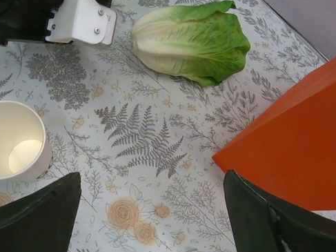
Question: Work out how long the romaine lettuce near (192, 40) is. In cm, please. Leave out the unit.
Answer: 17.7

Question: What's the depth of the romaine lettuce near (192, 40) in this frame, in cm? Leave out the unit.
Answer: 39.6

Question: Can you estimate how wide the romaine lettuce near (192, 40) actually is, in cm? Leave out the unit.
Answer: 11.4

